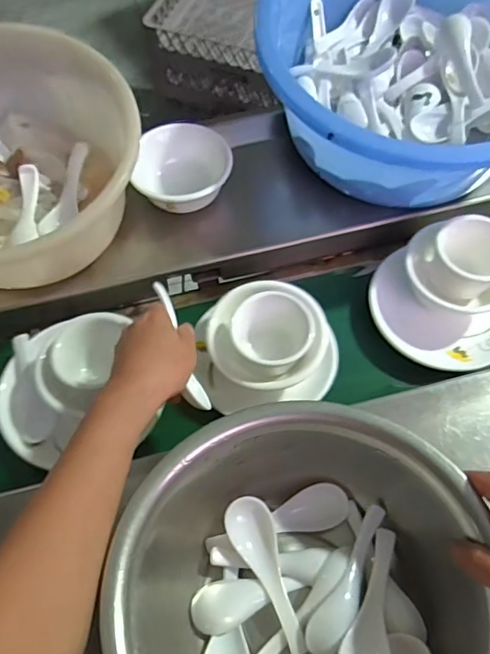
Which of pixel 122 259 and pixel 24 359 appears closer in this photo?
pixel 24 359

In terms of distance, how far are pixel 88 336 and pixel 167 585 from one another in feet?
0.83

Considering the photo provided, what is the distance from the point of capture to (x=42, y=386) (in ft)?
1.49

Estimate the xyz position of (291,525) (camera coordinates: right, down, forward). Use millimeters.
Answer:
(39, 165, 385)

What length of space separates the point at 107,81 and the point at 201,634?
1.656 ft

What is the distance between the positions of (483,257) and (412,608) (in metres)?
0.36

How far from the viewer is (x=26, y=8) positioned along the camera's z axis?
7.501 feet

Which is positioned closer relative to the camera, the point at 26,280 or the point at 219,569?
the point at 219,569

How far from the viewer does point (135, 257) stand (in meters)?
0.57

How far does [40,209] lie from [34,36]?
0.16 meters

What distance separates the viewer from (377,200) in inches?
21.89

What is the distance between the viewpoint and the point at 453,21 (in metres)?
0.57

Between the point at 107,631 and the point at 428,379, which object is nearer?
the point at 107,631

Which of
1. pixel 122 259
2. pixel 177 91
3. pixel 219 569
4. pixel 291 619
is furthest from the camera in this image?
pixel 177 91

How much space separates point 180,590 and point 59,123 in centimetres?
50.7

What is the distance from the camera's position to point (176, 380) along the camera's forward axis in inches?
14.15

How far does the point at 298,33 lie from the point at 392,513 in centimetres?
53.5

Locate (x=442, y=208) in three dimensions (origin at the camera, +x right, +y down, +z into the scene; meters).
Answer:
(0.233, -0.131, 0.613)

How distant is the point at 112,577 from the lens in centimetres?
29.0

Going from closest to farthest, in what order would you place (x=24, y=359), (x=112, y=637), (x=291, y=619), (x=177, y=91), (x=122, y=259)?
(x=112, y=637) < (x=291, y=619) < (x=24, y=359) < (x=122, y=259) < (x=177, y=91)

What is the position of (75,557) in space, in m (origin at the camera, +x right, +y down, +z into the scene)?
(-0.100, 0.137, 0.273)

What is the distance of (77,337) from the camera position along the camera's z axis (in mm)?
482

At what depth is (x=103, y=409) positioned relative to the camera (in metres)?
0.32
